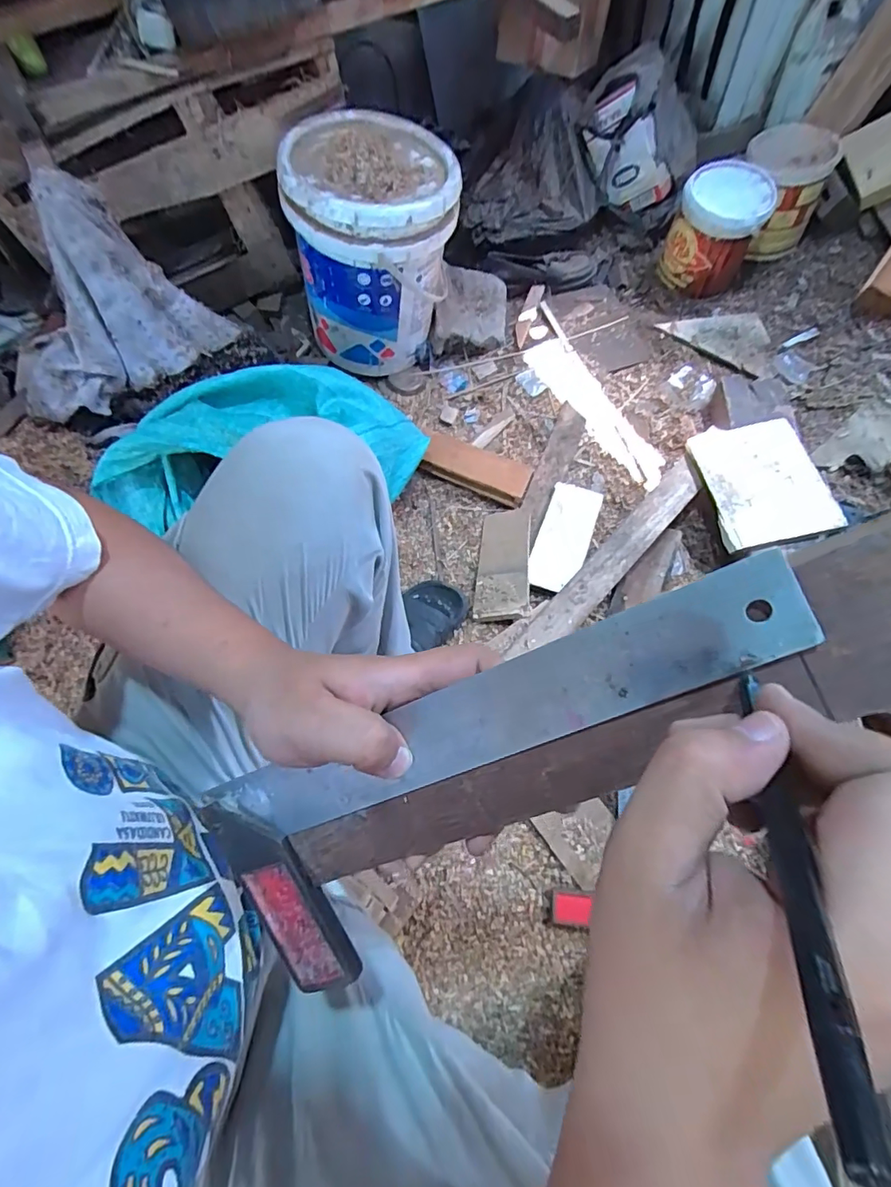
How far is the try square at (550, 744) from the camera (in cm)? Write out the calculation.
Opposite edges: (254, 906), (819, 621)
True size: about 28.9 cm
Size in pixels = sqrt((819 - 254)^2 + (906 - 621)^2) = 633 px
Focal length: about 500 px
Distance = focal length * true size / size in pixels = 500 * 28.9 / 633 = 22.8 cm
